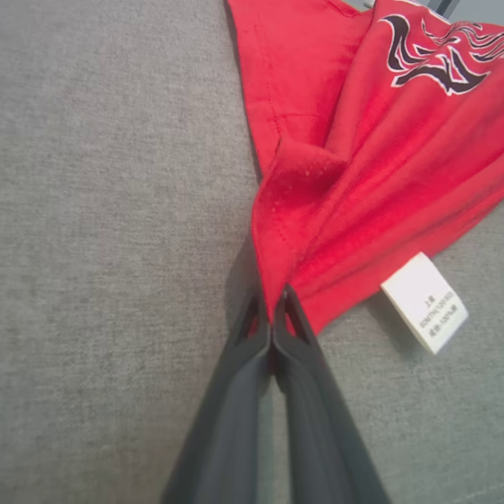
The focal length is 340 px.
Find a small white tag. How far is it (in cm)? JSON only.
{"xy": [421, 295], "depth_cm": 13.1}
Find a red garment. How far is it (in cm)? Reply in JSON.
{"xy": [406, 128], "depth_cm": 17.8}
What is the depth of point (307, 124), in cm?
17.2
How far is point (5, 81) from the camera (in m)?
0.126
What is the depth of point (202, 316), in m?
0.111
